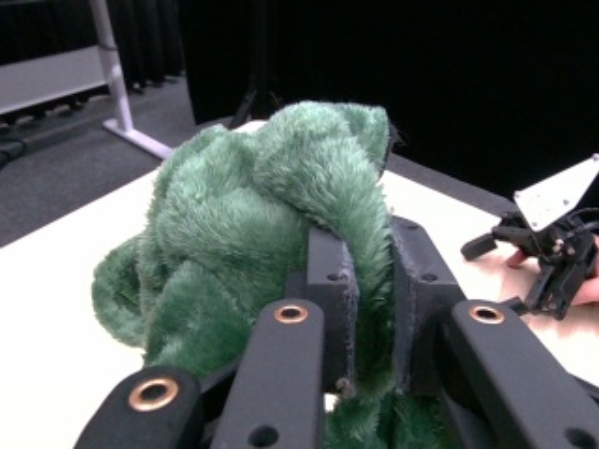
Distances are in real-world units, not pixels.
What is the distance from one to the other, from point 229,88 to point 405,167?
0.803 meters

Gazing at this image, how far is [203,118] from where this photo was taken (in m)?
1.714

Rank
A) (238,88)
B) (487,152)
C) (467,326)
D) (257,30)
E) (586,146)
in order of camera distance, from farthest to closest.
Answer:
(238,88) > (257,30) > (487,152) > (586,146) > (467,326)

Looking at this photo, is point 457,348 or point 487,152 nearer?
point 457,348

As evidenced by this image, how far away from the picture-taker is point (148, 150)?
1.761 metres

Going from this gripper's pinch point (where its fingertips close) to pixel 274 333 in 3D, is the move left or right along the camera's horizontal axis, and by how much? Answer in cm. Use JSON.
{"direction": "left", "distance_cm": 2.2}

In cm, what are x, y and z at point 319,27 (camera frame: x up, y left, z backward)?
(61.1, -6.2, -124.6)

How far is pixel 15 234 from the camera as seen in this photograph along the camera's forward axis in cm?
136.2

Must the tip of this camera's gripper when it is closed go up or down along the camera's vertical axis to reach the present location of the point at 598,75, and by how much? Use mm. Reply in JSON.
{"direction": "up", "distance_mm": 306}

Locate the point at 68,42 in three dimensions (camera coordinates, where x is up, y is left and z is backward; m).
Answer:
(0.799, 1.008, -1.826)

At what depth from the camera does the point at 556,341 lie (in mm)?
403

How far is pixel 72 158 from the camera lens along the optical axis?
5.610 feet

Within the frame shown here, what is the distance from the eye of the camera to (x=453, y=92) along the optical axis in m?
1.005

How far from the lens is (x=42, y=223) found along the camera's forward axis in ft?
4.628

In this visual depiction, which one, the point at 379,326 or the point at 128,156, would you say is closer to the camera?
the point at 379,326

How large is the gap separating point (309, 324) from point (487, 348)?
0.028 metres

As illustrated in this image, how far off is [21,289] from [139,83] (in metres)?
2.109

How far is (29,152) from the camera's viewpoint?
1716mm

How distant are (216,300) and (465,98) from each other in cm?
104.8

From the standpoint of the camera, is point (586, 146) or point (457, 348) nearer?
point (457, 348)

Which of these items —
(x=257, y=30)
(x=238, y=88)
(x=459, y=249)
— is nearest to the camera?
(x=459, y=249)

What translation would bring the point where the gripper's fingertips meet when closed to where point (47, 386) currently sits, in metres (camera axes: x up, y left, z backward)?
(-0.125, 0.221, -0.227)

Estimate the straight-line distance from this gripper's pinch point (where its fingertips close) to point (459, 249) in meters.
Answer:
0.429

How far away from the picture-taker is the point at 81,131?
1864mm

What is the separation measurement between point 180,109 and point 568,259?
2.065 m

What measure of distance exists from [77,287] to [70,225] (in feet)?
0.321

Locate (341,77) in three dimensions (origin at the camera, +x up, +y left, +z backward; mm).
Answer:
(461, -134, -1263)
